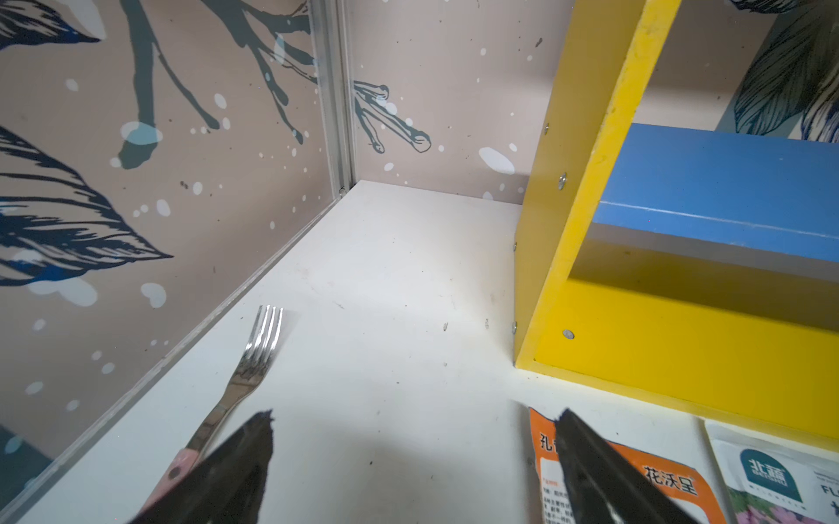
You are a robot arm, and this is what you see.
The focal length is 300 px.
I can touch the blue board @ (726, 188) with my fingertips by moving 7.1 inches to the right, 1.7 inches up and 4.2 inches forward.
